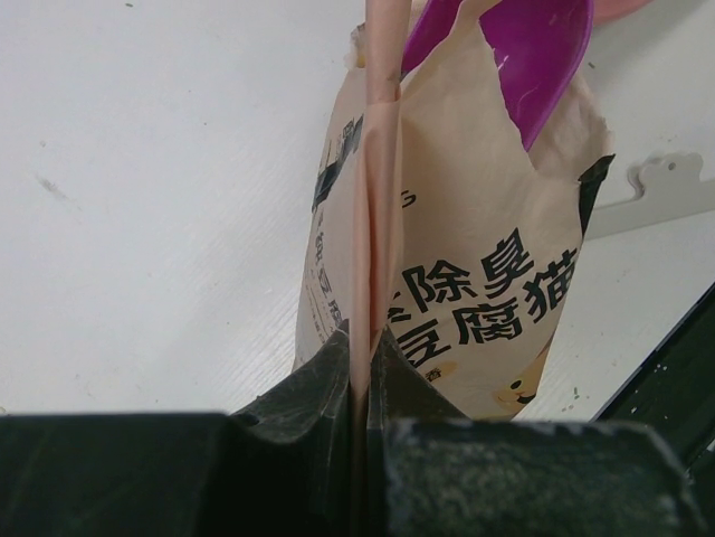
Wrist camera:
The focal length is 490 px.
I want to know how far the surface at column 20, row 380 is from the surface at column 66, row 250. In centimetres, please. approximately 11 cm
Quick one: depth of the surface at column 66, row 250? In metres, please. approximately 0.39 m
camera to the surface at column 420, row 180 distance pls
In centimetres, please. approximately 15 cm
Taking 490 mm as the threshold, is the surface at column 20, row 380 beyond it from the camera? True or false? false
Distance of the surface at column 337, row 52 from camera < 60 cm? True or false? true
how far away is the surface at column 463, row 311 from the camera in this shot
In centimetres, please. approximately 19 cm
